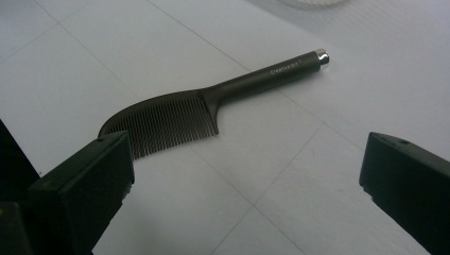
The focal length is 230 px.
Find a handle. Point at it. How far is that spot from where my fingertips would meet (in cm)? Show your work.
Where the fingertips would meet: pixel (242, 140), depth ≈ 11.2 cm
Handle: pixel (263, 80), depth ≈ 20.0 cm
Ahead = object depth − fingertip depth = 20.0 − 11.2 = 8.8 cm
Right of the fingertips ≈ 2.5 cm
Down from the fingertips ≈ -4.7 cm
Straight-line distance = √(ahead² + right² + down²) = √(8.8² + 2.5² + (-4.7)²) = 10.3 cm
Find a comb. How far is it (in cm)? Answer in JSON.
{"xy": [172, 119], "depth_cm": 20.3}
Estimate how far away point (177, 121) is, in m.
0.202
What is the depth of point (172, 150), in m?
0.201
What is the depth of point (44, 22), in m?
0.275
